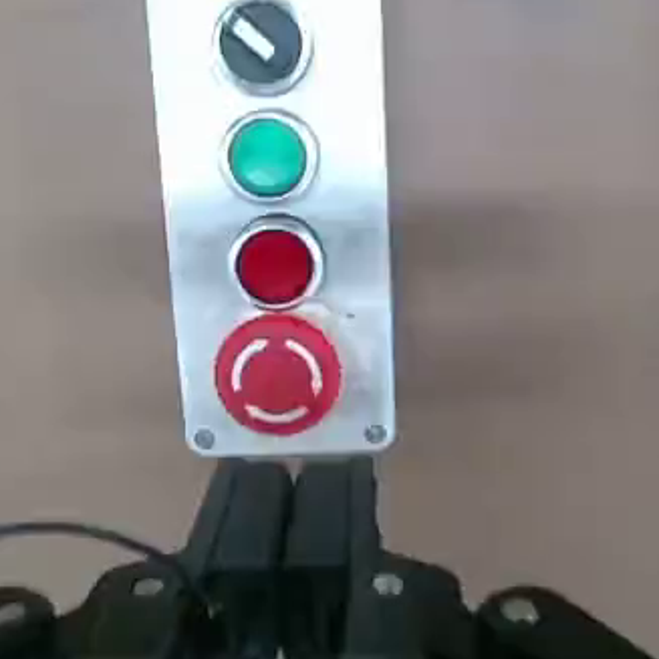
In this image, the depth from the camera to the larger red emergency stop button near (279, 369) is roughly 236 millimeters.
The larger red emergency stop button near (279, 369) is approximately 38 millimeters in width.
